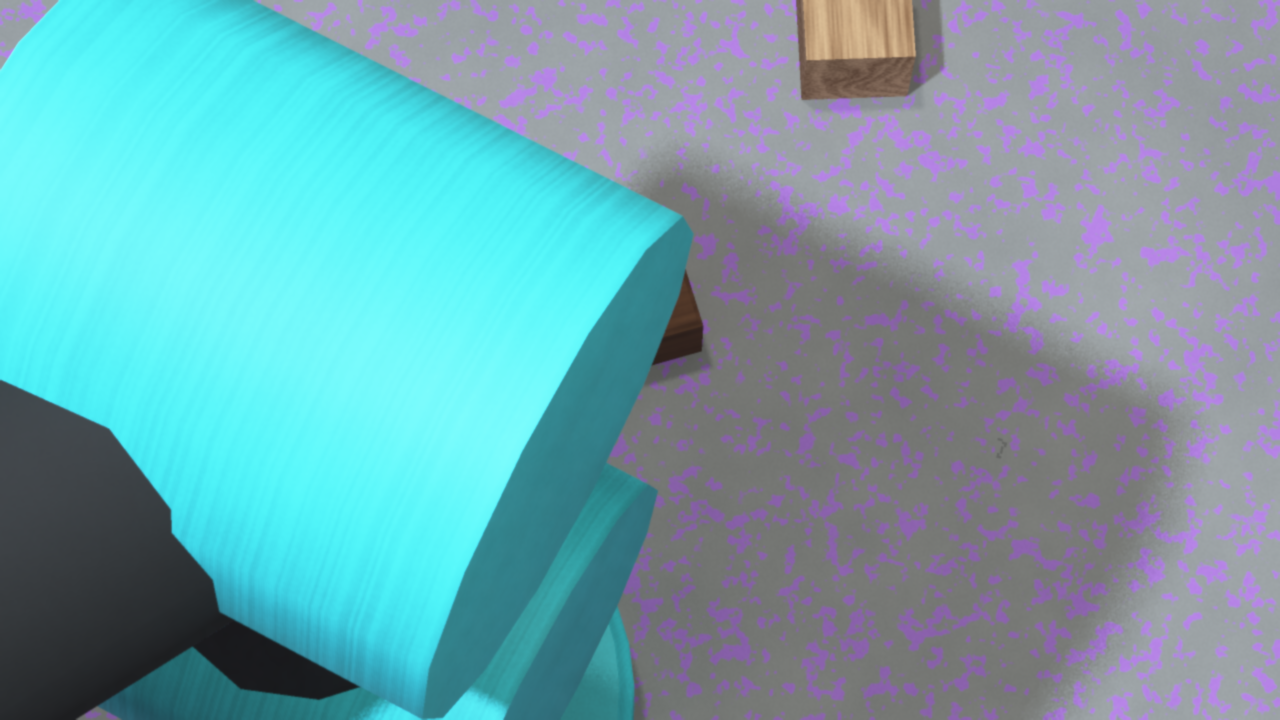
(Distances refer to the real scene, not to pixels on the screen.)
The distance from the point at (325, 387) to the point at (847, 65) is 16.1 inches.
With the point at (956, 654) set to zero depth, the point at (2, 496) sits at -13.8 inches.
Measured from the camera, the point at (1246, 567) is 35.4 inches away.
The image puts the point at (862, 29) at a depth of 36.0 inches.
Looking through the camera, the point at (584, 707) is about 33.6 inches away.
